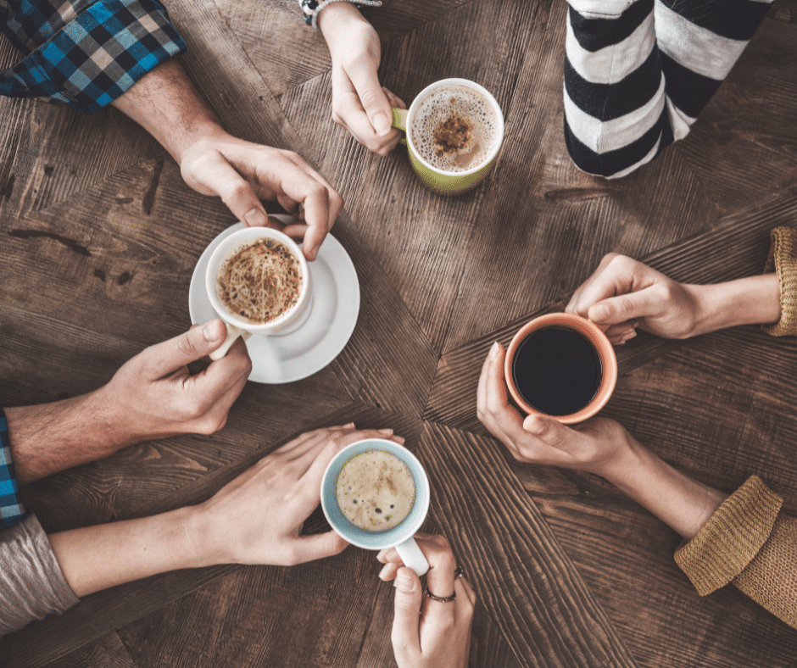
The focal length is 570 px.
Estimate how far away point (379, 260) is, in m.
0.540
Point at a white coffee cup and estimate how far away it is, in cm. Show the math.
Position in the image: (241, 324)
Endpoints: (256, 332), (259, 227)
Size in pixels = sqrt((259 - 256)^2 + (332 - 227)^2) = 105 px
Physical size: about 8.3 cm
Depth = focal length * physical size / size in pixels = 570 * 8.3 / 105 = 45.1 cm
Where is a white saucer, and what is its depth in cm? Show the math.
Position in the image: (315, 326)
Endpoints: (192, 321), (358, 313)
Size in pixels = sqrt((358 - 192)^2 + (321 - 313)^2) = 166 px
Physical size: about 14.8 cm
Depth = focal length * physical size / size in pixels = 570 * 14.8 / 166 = 50.8 cm
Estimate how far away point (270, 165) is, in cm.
47.9
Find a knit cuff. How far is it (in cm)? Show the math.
Position in the image: (730, 537)
Endpoints: (692, 583), (769, 489)
Size in pixels = sqrt((769 - 692)^2 + (583 - 489)^2) = 122 px
Physical size: about 10.5 cm
Depth = focal length * physical size / size in pixels = 570 * 10.5 / 122 = 49.1 cm
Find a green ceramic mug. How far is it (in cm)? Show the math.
Position in the image: (425, 164)
Endpoints: (437, 81), (461, 193)
Size in pixels = sqrt((461 - 437)^2 + (193 - 81)^2) = 115 px
Physical size: about 9.6 cm
Depth = focal length * physical size / size in pixels = 570 * 9.6 / 115 = 47.6 cm
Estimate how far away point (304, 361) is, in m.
0.502
